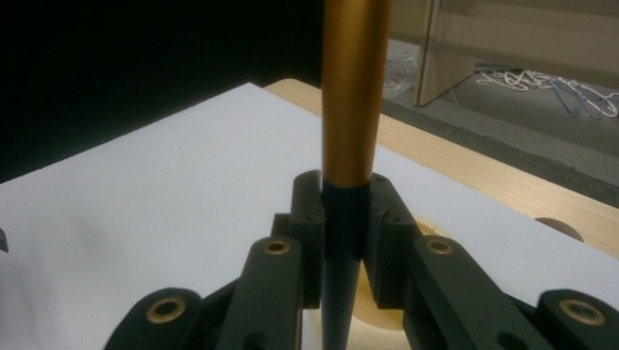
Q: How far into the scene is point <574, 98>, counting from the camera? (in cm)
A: 176.7 cm, roughly.
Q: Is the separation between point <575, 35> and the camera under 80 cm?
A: No.
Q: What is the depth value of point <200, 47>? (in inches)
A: 33.9 in, roughly.
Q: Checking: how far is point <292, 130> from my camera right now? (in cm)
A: 48.7 cm.
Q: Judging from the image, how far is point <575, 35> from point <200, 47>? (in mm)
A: Looks like 1346 mm.
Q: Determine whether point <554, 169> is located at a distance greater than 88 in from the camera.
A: No.
